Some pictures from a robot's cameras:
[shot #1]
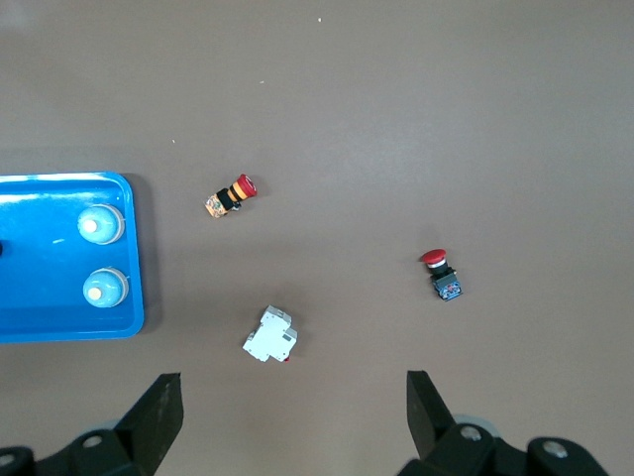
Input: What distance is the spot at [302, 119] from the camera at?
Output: Approximately 600 mm.
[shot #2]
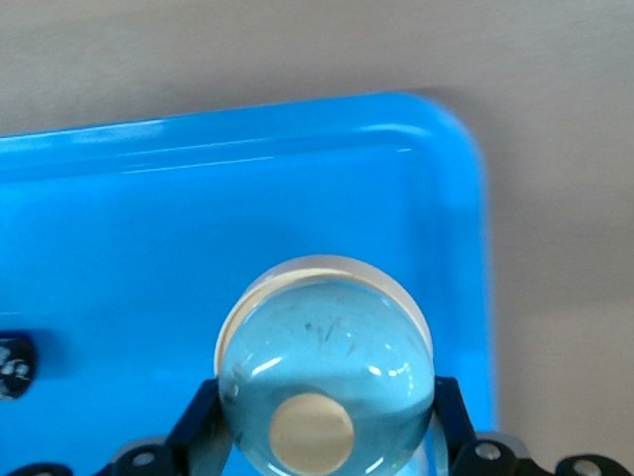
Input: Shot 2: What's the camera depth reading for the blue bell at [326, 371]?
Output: Approximately 133 mm.
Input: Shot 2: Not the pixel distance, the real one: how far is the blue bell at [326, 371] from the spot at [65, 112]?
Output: Approximately 190 mm.
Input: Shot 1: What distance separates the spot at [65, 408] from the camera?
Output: Approximately 657 mm.
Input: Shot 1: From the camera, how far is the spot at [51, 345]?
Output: Approximately 644 mm.
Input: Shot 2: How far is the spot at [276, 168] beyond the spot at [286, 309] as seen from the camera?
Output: Approximately 97 mm.
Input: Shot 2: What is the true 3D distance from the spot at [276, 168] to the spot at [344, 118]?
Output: Approximately 51 mm.
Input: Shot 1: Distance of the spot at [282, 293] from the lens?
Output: Approximately 635 mm.
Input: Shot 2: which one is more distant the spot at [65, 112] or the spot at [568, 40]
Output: The spot at [65, 112].
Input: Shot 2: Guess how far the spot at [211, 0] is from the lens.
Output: Approximately 223 mm.
